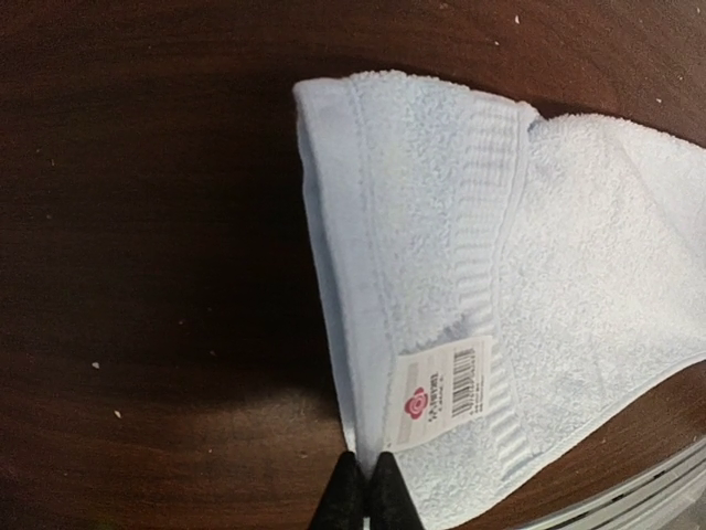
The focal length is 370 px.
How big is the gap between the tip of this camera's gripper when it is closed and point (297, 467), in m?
0.064

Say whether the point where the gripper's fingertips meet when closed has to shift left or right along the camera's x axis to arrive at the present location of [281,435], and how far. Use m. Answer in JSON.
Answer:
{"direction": "left", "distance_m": 0.033}

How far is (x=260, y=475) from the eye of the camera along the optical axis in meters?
0.139

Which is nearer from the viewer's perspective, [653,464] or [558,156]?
[558,156]

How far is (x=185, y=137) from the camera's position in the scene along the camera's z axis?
0.112m

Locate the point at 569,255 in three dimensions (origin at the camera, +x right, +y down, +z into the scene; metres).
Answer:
(0.097, -0.009, 0.156)

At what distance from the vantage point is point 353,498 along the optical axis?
2.75 inches

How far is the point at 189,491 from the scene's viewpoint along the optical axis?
0.133 meters

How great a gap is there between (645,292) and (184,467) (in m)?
0.258

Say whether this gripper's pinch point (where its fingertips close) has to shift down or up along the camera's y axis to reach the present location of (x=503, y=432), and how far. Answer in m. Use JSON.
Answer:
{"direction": "down", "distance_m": 0.021}

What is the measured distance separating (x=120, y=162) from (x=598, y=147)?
0.677ft

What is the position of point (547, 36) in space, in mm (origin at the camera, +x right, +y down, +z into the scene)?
(89, -115, 138)

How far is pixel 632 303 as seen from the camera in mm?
175

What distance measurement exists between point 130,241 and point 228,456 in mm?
93

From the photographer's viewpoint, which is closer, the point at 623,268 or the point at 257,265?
the point at 257,265

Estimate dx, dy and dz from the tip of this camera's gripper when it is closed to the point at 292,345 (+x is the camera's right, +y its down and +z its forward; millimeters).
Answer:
(-26, -28, 40)

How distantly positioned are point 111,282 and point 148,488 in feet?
0.307

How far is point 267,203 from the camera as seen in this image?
123 mm

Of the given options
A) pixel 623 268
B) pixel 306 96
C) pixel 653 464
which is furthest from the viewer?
pixel 653 464

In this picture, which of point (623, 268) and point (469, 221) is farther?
point (623, 268)

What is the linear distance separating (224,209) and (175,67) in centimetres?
5.6

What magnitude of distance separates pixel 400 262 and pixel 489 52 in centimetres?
9.9

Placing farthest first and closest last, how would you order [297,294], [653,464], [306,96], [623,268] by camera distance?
[653,464] → [623,268] → [297,294] → [306,96]

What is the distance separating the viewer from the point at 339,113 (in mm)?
110

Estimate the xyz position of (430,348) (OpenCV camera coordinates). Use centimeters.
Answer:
(2.6, 2.8, 13.9)

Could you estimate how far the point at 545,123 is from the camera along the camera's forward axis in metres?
0.140

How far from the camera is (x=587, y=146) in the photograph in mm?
147
